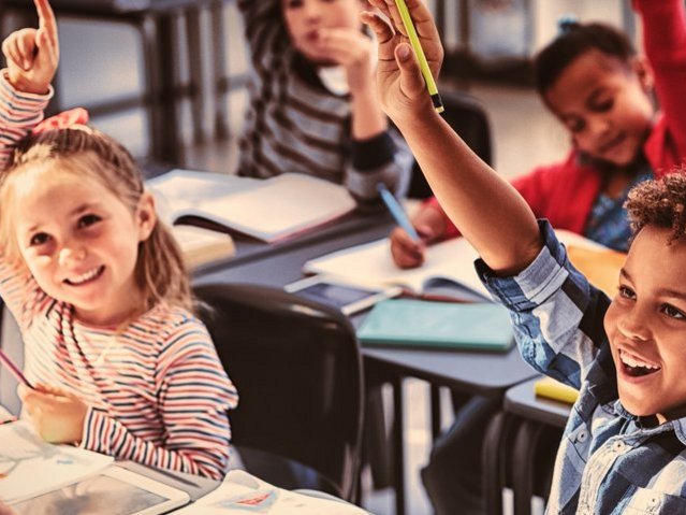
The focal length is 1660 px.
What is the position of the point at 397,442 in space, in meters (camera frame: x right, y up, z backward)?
(0.08, -0.27, -2.48)

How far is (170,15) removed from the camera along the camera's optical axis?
5.25m

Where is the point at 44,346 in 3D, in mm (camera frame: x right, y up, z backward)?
(-321, -96, -1840)

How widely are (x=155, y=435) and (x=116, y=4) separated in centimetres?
315

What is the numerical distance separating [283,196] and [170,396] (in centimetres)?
108

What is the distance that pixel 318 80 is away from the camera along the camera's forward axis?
3.07m

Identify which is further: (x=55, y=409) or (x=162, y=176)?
(x=162, y=176)

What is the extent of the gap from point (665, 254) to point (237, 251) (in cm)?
136

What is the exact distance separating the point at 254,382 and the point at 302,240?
65 cm

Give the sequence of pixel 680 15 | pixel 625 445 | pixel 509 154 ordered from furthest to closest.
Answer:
pixel 509 154, pixel 680 15, pixel 625 445

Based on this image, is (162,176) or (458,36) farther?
(458,36)

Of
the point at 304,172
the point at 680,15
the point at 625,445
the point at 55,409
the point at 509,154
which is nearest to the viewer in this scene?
the point at 625,445

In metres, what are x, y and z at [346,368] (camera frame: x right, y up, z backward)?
(0.00, -0.13, -2.03)

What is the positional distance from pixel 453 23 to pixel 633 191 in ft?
16.9

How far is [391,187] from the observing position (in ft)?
9.30

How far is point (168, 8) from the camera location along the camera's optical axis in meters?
4.89

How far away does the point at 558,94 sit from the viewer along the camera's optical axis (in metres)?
2.60

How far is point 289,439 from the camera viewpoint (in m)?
2.09

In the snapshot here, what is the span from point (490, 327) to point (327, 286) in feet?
1.16

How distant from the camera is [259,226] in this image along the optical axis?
2.74m

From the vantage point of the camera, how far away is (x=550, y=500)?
1.55m

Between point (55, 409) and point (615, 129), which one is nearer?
point (55, 409)

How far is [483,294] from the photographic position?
242 centimetres
